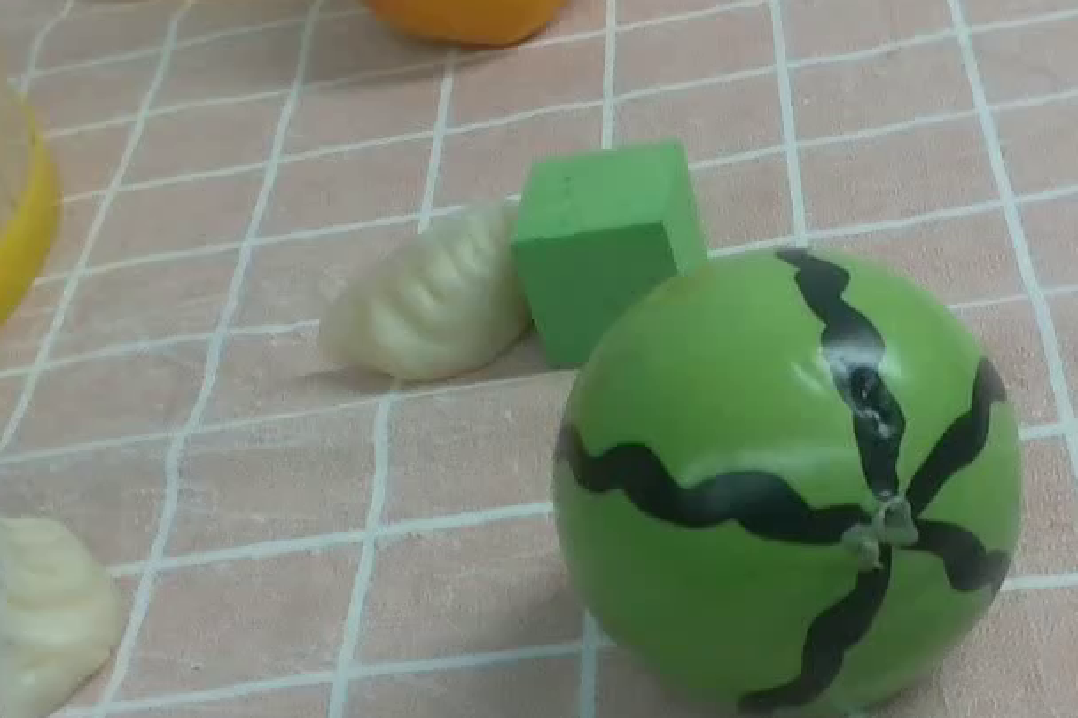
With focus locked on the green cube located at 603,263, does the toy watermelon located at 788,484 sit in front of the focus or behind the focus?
In front of the focus
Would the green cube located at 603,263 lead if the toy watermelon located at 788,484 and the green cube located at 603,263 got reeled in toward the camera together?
No
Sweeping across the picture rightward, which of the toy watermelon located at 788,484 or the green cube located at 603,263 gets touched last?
The toy watermelon
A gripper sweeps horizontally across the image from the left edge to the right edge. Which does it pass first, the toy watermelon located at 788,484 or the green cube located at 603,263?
The green cube
